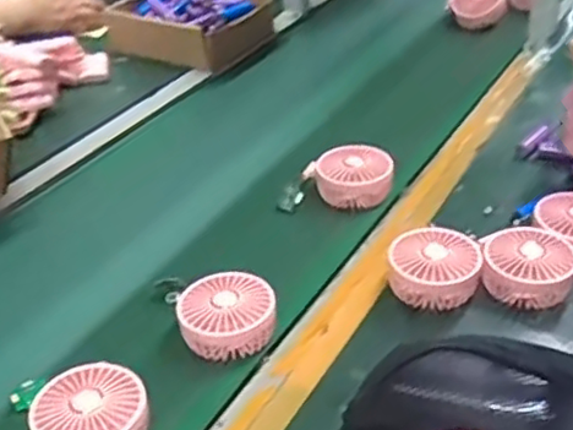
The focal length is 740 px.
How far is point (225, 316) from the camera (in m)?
0.667
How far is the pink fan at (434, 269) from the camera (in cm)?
72.1
